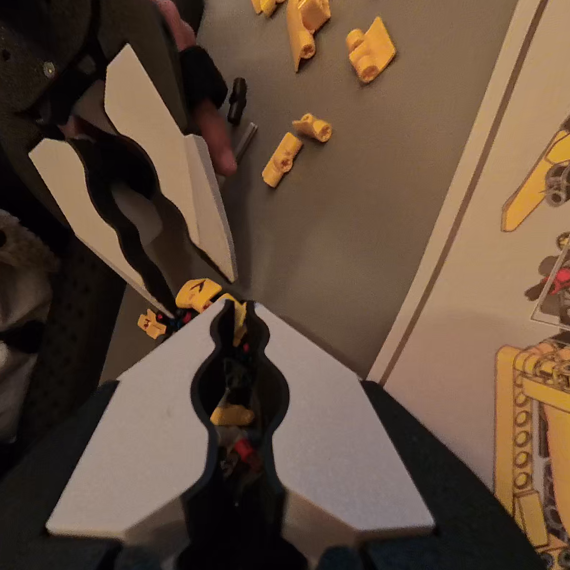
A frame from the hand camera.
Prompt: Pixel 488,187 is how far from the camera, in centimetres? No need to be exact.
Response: Pixel 488,187 sits about 14 cm away.

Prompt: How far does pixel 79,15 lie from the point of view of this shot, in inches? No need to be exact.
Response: About 7 in from the camera.

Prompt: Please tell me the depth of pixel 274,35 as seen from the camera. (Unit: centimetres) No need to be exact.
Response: Its depth is about 25 cm.

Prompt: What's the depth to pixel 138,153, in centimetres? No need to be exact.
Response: The camera is 24 cm from pixel 138,153.

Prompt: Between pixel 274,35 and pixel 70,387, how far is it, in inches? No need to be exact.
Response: Roughly 11 in.

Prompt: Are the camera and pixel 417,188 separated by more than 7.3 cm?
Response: yes

